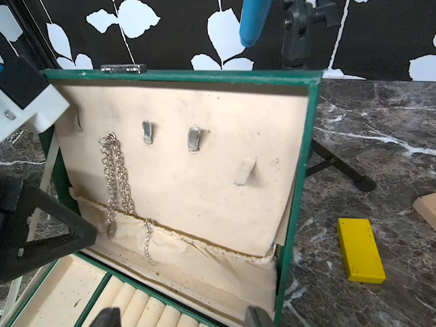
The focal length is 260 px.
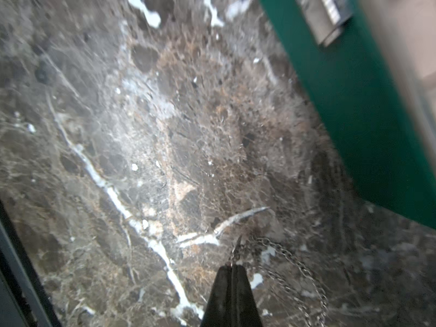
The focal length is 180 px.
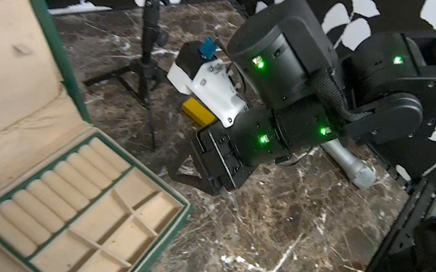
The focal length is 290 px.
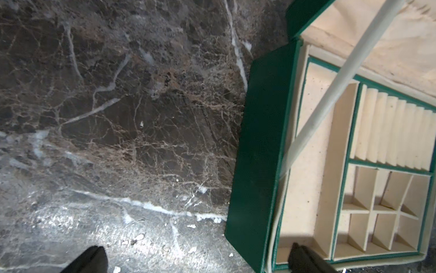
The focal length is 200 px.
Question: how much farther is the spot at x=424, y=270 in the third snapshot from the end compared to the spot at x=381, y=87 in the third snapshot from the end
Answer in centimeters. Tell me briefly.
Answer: Something like 6.4 centimetres.

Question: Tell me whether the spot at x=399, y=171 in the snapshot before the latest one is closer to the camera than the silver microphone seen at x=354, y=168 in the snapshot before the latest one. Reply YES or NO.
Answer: NO

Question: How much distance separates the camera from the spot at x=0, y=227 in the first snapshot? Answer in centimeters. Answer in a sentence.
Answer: Its depth is about 13.0 centimetres.

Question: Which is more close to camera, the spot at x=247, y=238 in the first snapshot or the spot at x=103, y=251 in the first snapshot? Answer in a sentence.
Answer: It looks like the spot at x=247, y=238 in the first snapshot is nearer.

